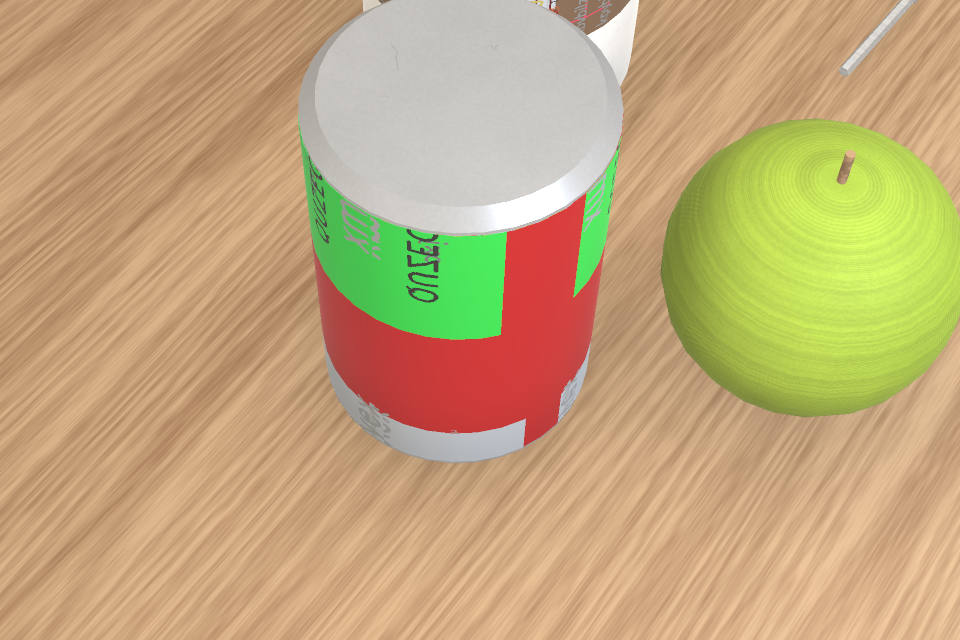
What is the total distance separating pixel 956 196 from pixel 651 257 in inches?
3.91

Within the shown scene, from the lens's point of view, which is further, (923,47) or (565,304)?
(923,47)

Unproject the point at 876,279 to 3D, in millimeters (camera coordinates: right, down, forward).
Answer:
(96, -10, 370)

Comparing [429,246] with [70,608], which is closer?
[429,246]

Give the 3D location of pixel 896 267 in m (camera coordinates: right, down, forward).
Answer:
(0.102, -0.013, 0.371)

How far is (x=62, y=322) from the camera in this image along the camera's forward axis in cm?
43.8

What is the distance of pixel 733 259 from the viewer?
379mm

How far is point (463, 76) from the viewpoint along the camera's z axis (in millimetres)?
346

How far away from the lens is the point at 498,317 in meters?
0.355

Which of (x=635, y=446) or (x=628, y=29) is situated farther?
(x=628, y=29)

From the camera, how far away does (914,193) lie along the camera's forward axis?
1.249 feet

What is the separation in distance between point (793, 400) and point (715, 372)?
22mm

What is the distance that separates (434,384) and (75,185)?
0.154 meters

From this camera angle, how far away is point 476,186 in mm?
328

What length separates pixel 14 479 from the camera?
0.409 metres

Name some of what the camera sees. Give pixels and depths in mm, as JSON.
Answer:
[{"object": "can", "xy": [458, 218], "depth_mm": 325}]

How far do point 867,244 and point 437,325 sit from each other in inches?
4.22

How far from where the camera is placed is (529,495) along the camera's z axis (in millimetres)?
410
